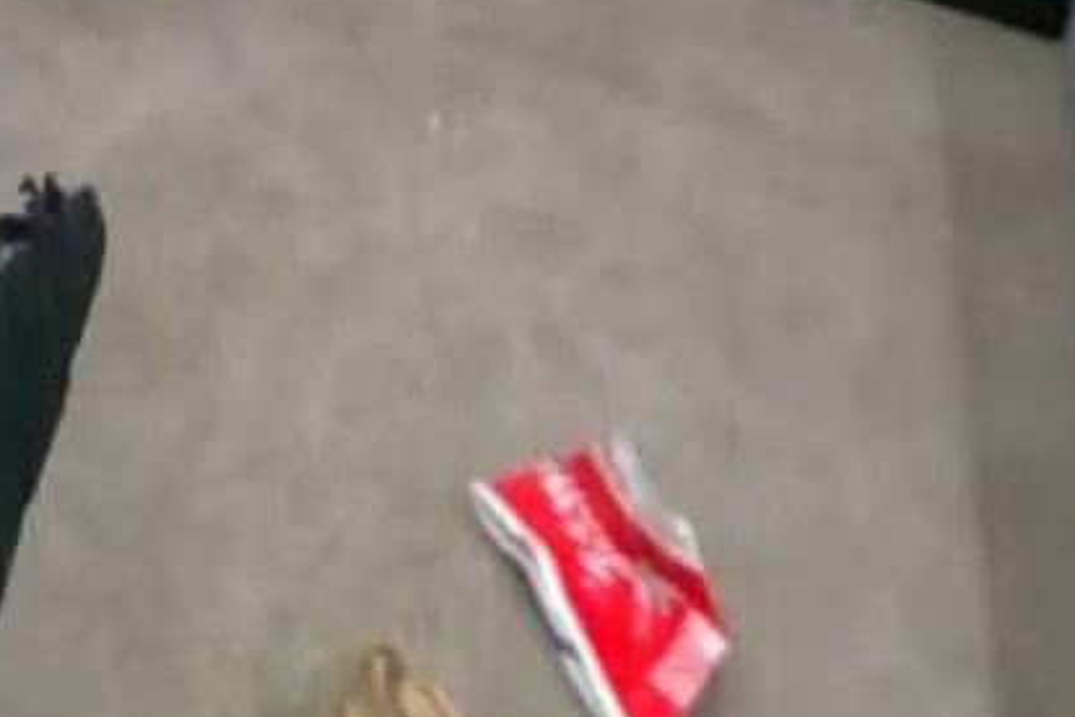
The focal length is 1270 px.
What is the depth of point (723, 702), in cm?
67.1
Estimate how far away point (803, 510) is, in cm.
78.7
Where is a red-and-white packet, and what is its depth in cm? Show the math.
Position in the image: (608, 554)
Edge pixels: (547, 459), (690, 709)
Apparent size = sqrt((690 - 547)**2 + (709 - 459)**2) = 288 px
True size ~ 14.7 cm
Depth = focal length * true size / apparent size = 1270 * 14.7 / 288 = 64.8 cm
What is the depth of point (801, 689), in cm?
68.6
